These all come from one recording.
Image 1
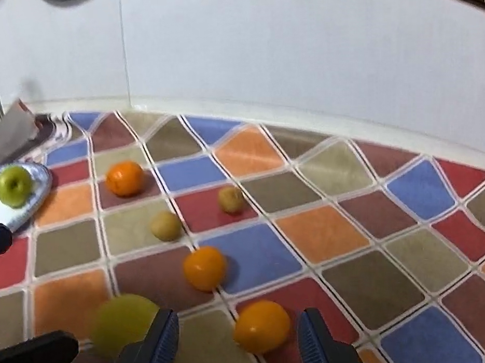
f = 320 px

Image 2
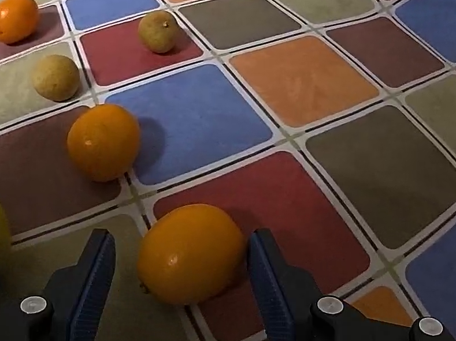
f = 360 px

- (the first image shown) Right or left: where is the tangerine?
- left
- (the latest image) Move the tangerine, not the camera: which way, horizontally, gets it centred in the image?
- right
